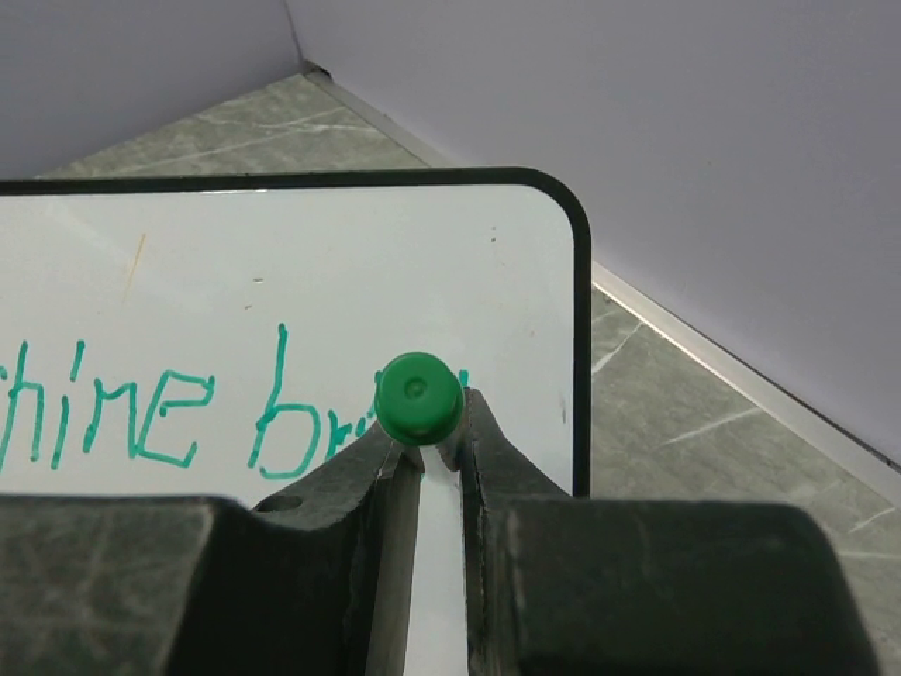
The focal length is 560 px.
width of the green cap (metres): 0.014
measured depth of the whiteboard (metres): 0.196
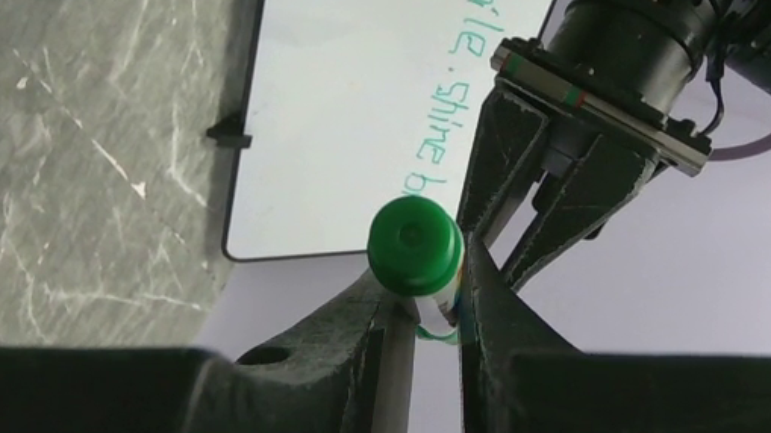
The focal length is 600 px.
width of the small green cap (metres): 0.016
measured depth of the small green cap (metres): 0.101
